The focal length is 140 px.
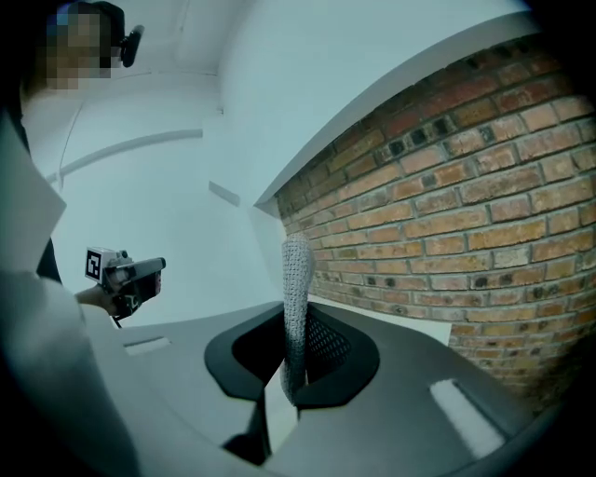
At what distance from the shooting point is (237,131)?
722mm

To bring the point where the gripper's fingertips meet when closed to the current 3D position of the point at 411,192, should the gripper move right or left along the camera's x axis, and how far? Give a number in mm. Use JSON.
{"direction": "right", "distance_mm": 315}

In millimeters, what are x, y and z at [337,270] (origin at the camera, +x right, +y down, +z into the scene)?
(182, 168, 630)

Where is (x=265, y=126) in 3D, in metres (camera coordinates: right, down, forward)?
(-0.137, -0.454, 0.491)

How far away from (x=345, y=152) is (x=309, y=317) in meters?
0.51

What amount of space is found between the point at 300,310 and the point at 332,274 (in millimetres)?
623

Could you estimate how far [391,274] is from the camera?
1.382ft

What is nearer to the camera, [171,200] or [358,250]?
[358,250]

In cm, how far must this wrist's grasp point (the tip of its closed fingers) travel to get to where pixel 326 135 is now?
43.6

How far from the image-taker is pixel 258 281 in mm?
818

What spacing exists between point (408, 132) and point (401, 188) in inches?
6.15

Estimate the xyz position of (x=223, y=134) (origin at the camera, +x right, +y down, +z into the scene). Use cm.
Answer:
(-56.5, -75.8, 85.2)

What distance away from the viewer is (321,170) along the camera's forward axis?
0.54 meters

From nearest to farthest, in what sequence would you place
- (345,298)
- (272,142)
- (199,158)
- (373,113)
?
1. (373,113)
2. (272,142)
3. (345,298)
4. (199,158)

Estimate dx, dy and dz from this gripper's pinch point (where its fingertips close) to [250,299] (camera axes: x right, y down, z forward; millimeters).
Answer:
(-284, 335, 664)

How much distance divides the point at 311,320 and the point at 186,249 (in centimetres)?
89.2

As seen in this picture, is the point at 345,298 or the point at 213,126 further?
the point at 213,126

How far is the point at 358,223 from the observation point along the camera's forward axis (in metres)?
0.48

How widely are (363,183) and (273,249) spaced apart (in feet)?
2.09

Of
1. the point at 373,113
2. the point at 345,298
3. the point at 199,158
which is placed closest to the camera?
the point at 373,113

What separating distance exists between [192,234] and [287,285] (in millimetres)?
885

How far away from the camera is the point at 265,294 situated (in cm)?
81.6

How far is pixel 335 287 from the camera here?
2.196ft

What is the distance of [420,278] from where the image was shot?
342 millimetres

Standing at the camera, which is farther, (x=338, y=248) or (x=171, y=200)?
(x=171, y=200)

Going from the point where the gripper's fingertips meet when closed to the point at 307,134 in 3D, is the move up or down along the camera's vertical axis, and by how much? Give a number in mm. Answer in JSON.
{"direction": "up", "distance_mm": 343}

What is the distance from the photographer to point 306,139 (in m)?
0.36
